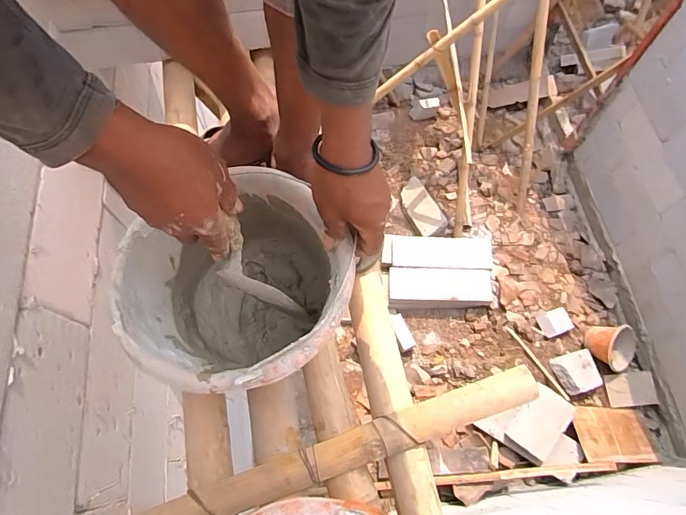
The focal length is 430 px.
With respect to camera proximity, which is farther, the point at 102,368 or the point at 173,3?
the point at 102,368

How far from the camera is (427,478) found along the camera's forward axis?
0.53m

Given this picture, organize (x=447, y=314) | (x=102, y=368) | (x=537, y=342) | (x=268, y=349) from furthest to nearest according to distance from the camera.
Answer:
(x=447, y=314) > (x=537, y=342) > (x=102, y=368) > (x=268, y=349)

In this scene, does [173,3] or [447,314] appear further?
[447,314]

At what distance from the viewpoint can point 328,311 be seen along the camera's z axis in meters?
0.41

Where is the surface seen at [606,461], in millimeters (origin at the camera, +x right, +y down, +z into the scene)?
(1410, 1089, 2298)

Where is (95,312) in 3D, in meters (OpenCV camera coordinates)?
(-0.506, 0.112, 0.878)

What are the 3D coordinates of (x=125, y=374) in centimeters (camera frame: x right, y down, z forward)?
(-49.8, 26.9, 98.7)

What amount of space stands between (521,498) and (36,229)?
232.1 centimetres

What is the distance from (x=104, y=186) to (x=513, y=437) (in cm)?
230.9

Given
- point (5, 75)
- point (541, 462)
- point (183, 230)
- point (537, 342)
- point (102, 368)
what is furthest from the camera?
point (537, 342)

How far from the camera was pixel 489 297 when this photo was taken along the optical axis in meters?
2.79

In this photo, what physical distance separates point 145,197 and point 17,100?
9.4 cm

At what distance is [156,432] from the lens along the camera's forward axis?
1.12 metres

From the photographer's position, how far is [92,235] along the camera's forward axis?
910 mm

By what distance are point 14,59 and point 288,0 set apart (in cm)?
26.2

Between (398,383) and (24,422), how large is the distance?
0.55 metres

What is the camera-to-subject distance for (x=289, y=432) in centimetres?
55.7

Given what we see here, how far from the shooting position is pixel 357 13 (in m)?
0.29

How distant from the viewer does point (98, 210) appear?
3.114 feet

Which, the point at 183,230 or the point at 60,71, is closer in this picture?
the point at 60,71

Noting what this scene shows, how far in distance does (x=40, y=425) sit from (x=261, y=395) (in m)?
0.38

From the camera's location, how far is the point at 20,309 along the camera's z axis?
65.8 centimetres
